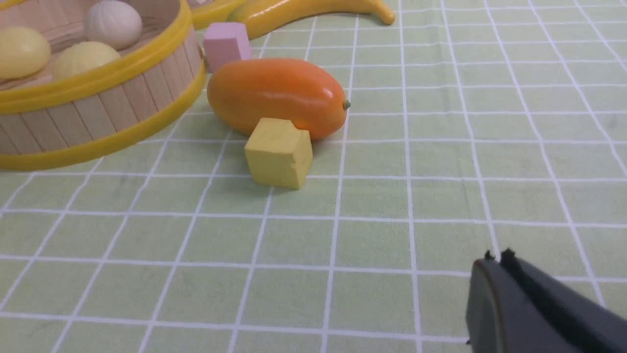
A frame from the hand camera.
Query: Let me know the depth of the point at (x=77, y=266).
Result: Maybe 28.7 cm.
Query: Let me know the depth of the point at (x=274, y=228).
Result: Maybe 29.0 cm.
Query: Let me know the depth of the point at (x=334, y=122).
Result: Maybe 32.0 cm.
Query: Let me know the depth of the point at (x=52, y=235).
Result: Maybe 31.0 cm.
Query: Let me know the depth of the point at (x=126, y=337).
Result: Maybe 24.8 cm.
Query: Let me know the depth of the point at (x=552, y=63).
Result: Maybe 37.9 cm.
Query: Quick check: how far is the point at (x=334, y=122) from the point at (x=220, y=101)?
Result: About 9.3 cm, straight-line.
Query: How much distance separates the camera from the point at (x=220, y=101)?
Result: The camera is 34.3 cm from the point at (x=220, y=101).
